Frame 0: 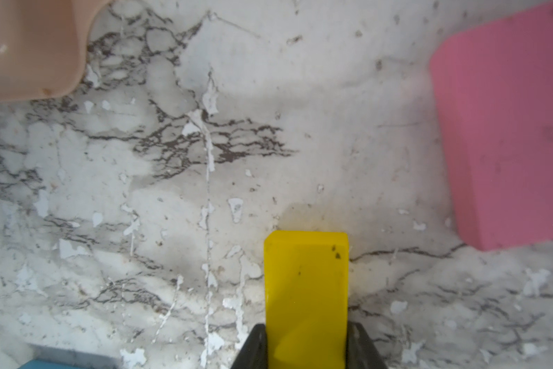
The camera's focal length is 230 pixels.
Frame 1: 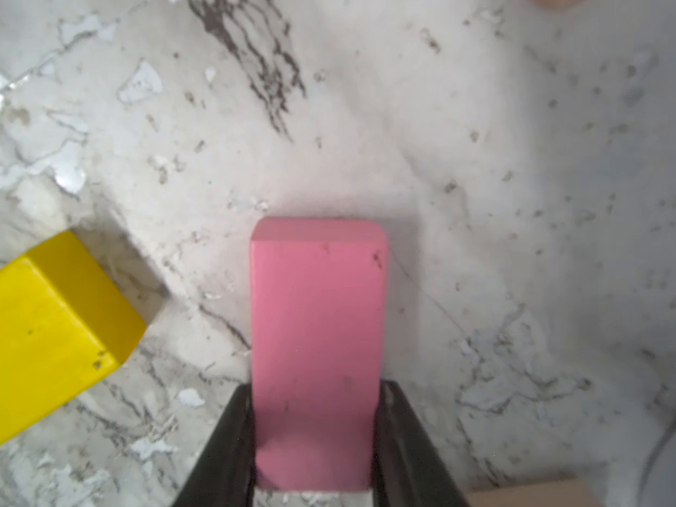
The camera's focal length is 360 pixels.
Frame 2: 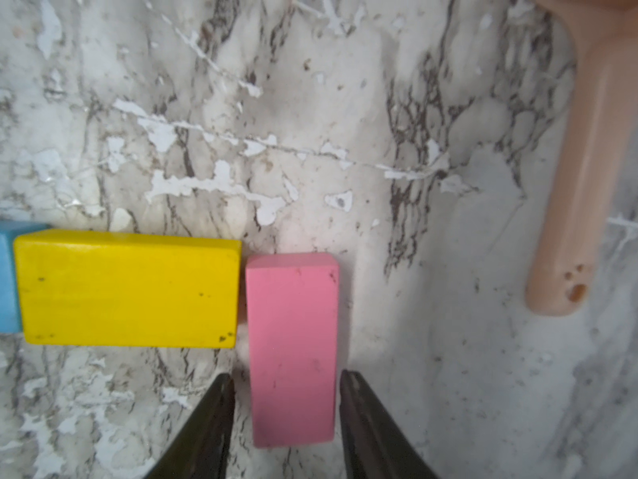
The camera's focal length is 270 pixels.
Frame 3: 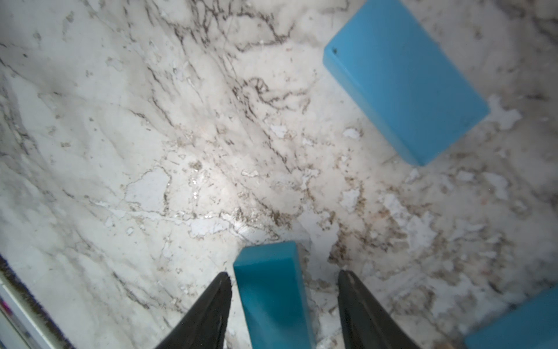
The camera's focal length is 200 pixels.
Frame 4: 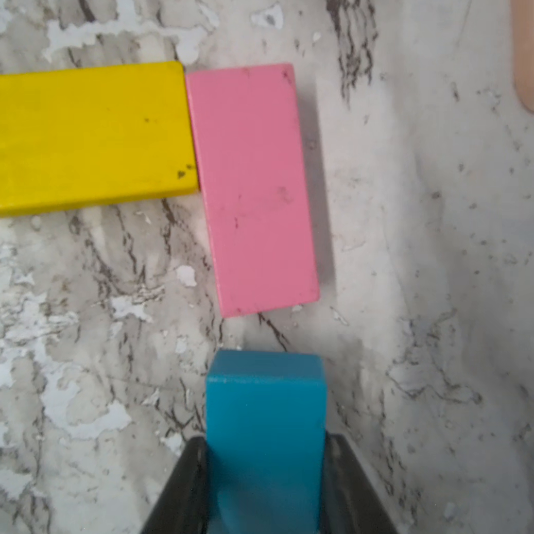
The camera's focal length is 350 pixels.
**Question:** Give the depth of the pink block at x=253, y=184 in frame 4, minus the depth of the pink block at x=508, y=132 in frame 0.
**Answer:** 2.4cm.

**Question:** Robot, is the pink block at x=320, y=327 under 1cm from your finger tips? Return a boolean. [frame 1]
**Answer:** False

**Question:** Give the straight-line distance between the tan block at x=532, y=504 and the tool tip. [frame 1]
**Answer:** 7.2cm.

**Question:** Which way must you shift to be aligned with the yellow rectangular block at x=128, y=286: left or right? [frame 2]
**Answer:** Left.

